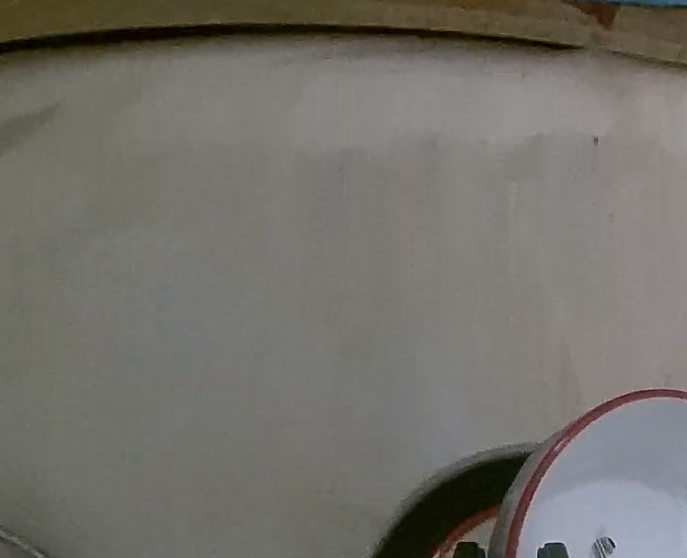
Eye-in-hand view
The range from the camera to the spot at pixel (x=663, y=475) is 16.8 centimetres.
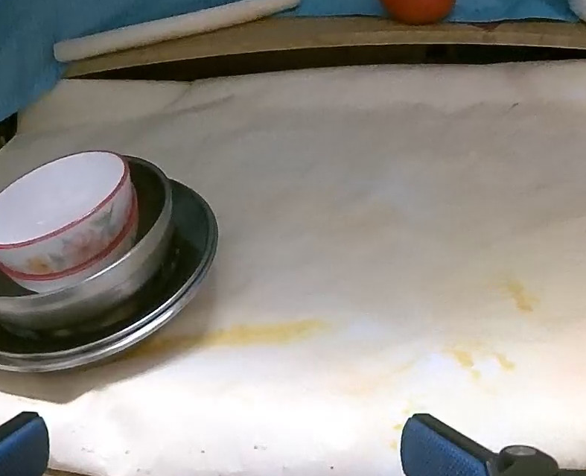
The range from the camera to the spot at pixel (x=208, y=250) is 29.1 centimetres.
